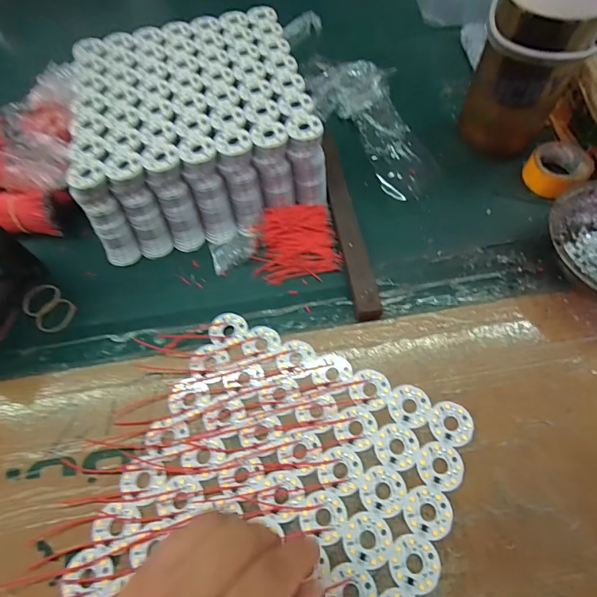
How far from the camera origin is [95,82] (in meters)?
0.37

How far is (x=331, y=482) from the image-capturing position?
26.3cm

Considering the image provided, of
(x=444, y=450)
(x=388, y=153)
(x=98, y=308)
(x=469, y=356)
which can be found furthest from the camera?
(x=388, y=153)

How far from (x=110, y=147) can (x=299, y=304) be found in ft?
0.69

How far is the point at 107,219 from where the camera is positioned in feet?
1.09

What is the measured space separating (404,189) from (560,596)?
330 mm

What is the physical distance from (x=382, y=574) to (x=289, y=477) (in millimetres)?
80

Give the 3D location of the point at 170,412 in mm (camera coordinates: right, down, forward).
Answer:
(-96, 86, 289)

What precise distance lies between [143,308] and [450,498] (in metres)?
0.28

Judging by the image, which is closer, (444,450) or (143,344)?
(444,450)

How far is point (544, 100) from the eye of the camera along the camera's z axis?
0.34 metres

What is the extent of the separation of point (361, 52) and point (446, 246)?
321 mm

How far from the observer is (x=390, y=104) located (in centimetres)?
44.5

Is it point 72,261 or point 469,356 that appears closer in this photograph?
point 469,356

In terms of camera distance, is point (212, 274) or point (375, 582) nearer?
point (375, 582)

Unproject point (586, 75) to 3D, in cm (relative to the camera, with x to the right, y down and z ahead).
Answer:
(27.3, -21.2, 36.6)

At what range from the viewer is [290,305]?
13.11 inches

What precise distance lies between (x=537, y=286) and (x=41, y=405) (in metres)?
0.41

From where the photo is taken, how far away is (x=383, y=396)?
0.947ft

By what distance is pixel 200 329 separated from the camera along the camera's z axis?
0.32 metres

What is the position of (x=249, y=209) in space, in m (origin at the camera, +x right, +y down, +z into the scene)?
(-0.045, -0.082, 0.355)

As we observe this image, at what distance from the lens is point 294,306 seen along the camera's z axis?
0.33 m

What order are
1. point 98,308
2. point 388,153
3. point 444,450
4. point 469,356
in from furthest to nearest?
1. point 388,153
2. point 98,308
3. point 469,356
4. point 444,450
